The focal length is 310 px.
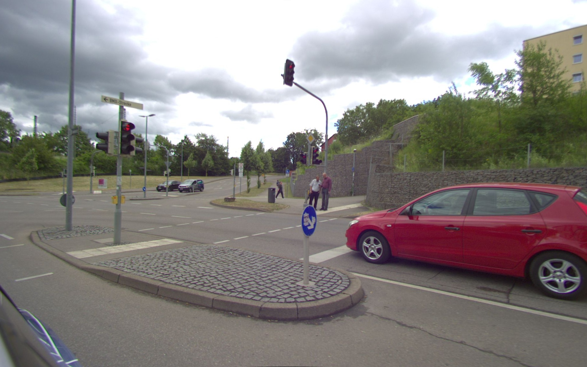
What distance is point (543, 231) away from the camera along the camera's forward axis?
12.9 feet

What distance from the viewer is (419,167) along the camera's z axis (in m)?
15.4

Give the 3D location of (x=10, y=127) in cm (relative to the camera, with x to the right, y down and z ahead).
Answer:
(-7124, -1351, 7799)

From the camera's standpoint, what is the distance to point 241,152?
3756 centimetres

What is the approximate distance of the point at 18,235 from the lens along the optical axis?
8.91 metres

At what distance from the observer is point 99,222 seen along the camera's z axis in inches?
465

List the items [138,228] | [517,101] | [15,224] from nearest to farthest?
1. [138,228]
2. [15,224]
3. [517,101]

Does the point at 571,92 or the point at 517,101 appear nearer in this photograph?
the point at 571,92

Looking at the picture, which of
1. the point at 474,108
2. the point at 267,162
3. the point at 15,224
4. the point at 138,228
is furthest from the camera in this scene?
the point at 267,162

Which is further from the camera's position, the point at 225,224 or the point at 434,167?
the point at 434,167

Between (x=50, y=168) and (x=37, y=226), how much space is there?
59.9 m

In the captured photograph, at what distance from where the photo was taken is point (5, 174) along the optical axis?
51.3 meters

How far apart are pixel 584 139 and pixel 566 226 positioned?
39.2 ft

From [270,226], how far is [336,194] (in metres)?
17.9

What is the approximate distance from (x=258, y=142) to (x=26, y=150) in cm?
4149

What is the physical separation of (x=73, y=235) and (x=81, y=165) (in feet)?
220

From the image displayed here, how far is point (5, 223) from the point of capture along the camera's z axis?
38.6 ft

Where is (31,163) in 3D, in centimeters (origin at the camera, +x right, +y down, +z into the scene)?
(-4151, -295, 4917)

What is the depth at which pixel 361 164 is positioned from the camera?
89.7ft

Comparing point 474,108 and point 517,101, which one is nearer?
point 474,108

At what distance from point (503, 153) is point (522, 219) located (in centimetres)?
1147

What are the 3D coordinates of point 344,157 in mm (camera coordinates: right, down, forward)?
(4974, -2147, 27569)

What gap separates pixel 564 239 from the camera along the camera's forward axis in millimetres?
3757
